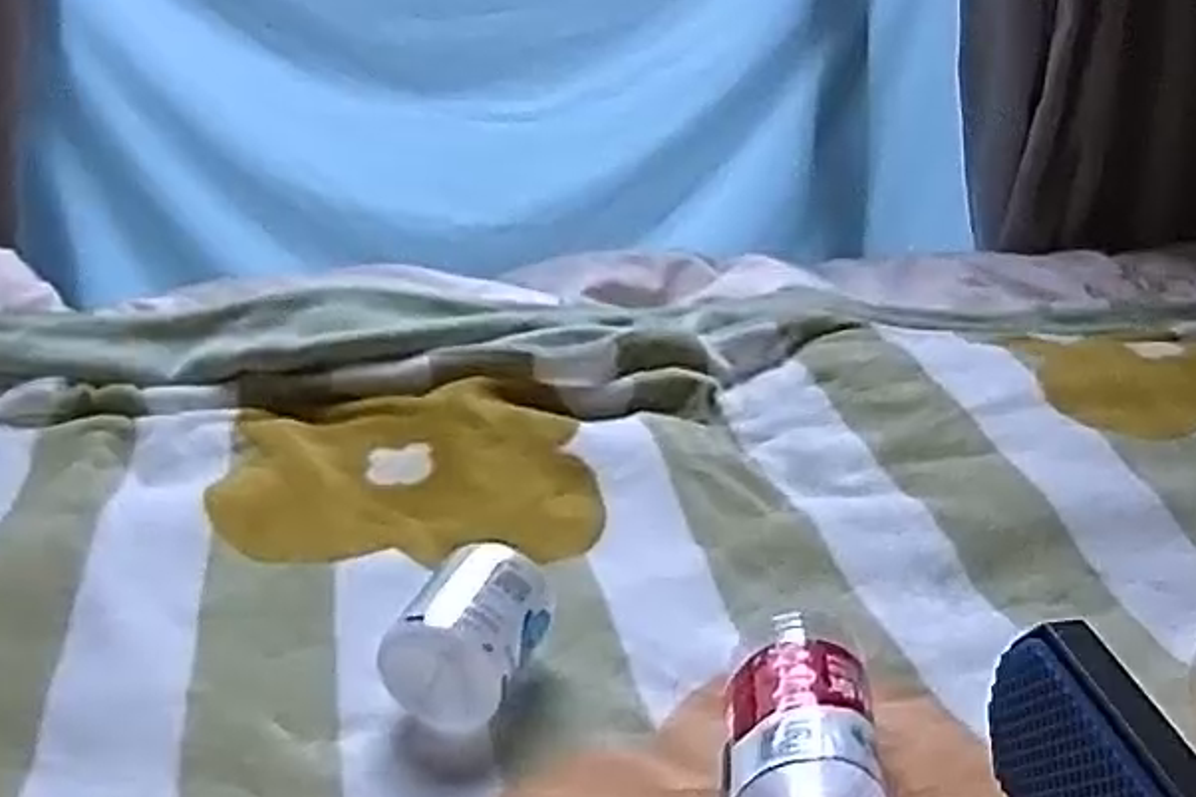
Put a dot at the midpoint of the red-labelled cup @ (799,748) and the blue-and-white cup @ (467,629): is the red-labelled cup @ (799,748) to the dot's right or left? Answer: right
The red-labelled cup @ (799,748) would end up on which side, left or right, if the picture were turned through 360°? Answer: right
